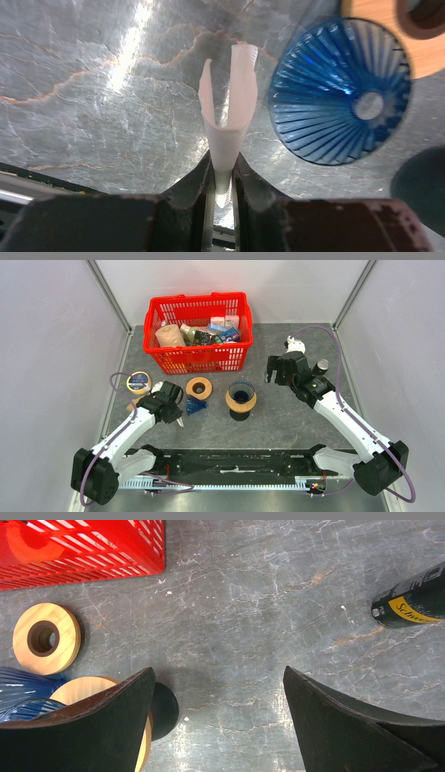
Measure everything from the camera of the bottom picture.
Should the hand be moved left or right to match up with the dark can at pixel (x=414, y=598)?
Right.

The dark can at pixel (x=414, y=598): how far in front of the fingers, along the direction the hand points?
0.102 metres.

